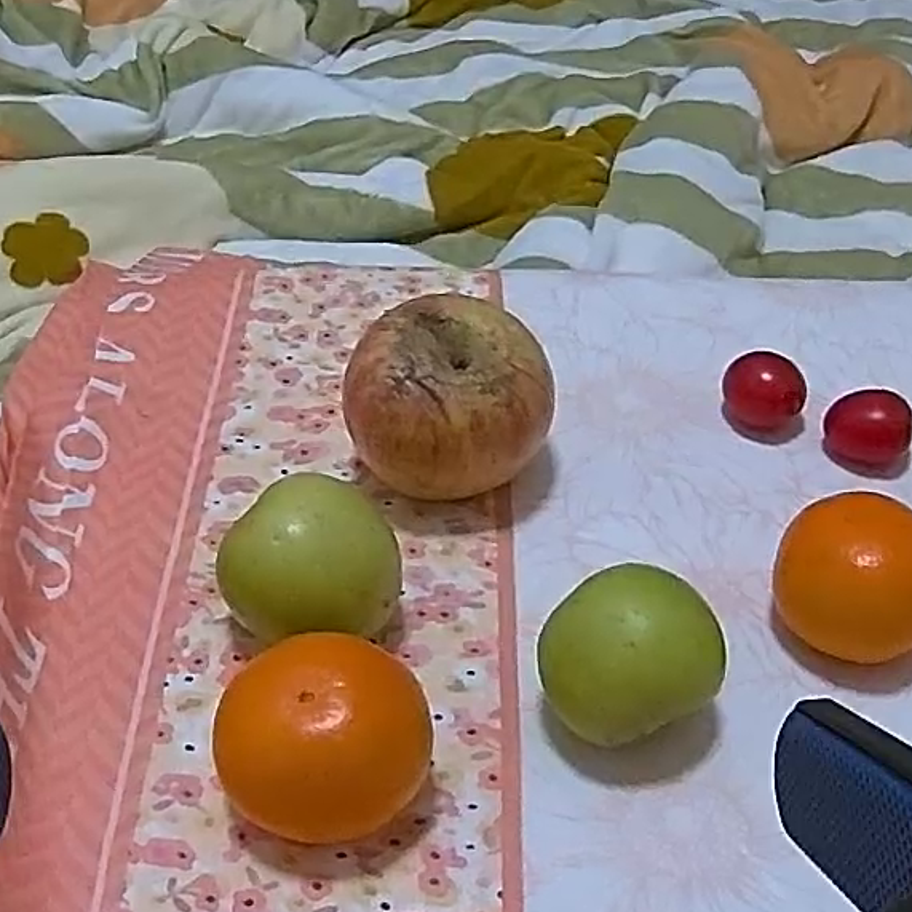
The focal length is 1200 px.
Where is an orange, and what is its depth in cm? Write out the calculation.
Position in the image: (320, 741)
Opposite edges: (230, 800), (412, 679)
Apparent size = √((412 − 230)² + (800 − 679)²) = 219 px
Physical size ≈ 5.8 cm
Distance = focal length × physical size ÷ apparent size = 1200 × 5.8 ÷ 219 = 31.8 cm
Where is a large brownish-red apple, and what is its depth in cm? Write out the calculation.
Position in the image: (444, 380)
Opposite edges: (348, 429), (548, 362)
Apparent size = √((548 − 348)² + (429 − 362)²) = 211 px
Physical size ≈ 7.1 cm
Distance = focal length × physical size ÷ apparent size = 1200 × 7.1 ÷ 211 = 40.4 cm
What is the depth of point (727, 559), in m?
0.398
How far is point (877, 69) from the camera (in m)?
1.071
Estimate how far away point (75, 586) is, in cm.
39.1
